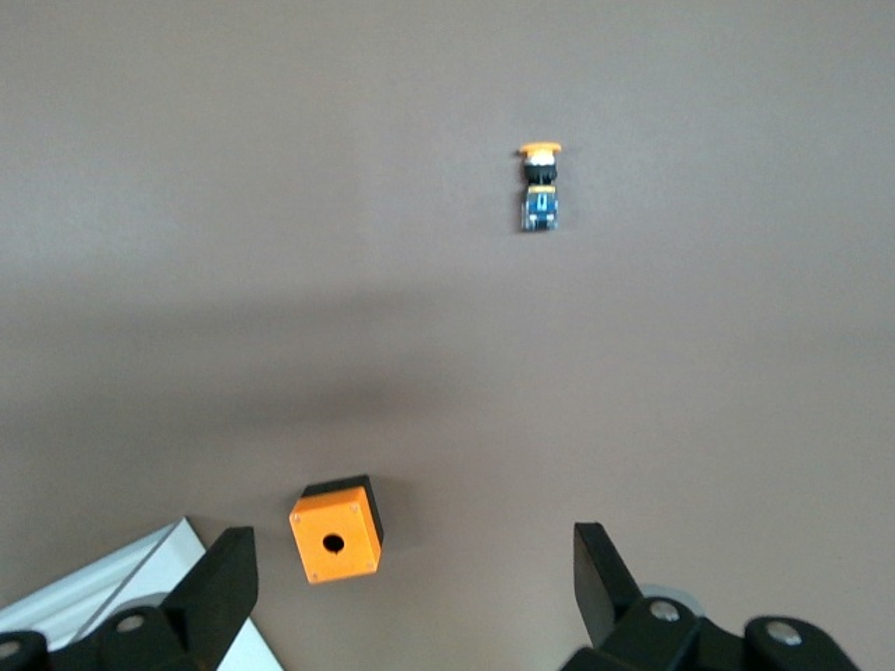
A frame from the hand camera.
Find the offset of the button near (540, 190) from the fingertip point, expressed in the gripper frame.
96 mm right, 155 mm up, 351 mm forward
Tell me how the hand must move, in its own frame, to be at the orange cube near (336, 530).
98 mm left, 171 mm down, 349 mm forward
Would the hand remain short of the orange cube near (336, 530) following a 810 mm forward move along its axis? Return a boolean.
False
